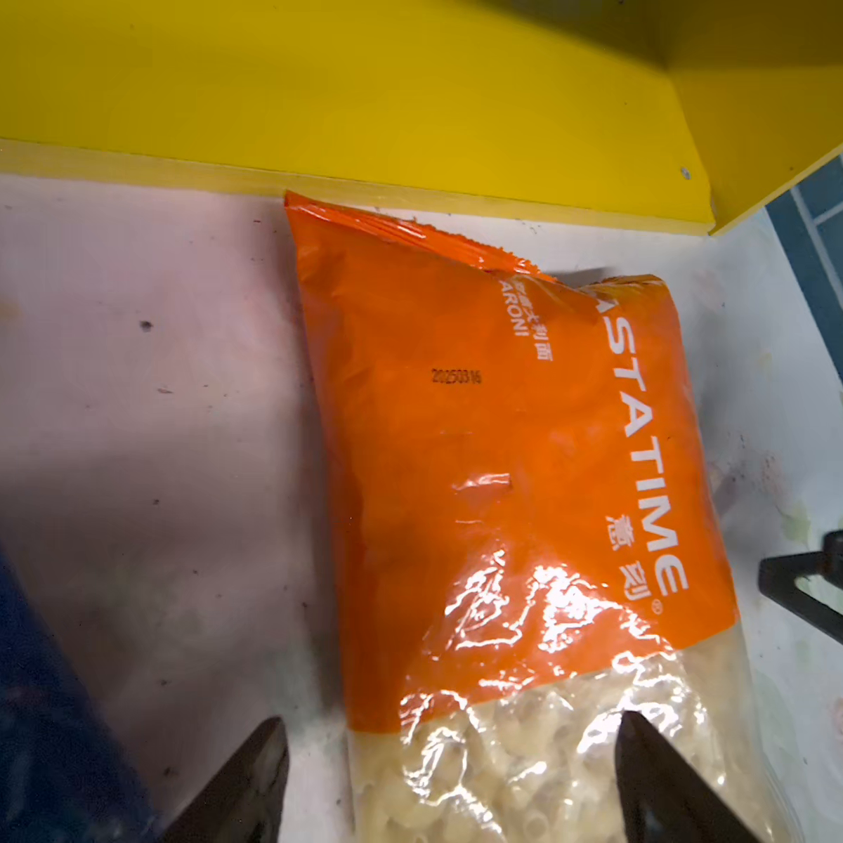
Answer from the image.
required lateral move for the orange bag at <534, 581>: right
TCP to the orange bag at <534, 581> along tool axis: 5.4 centimetres
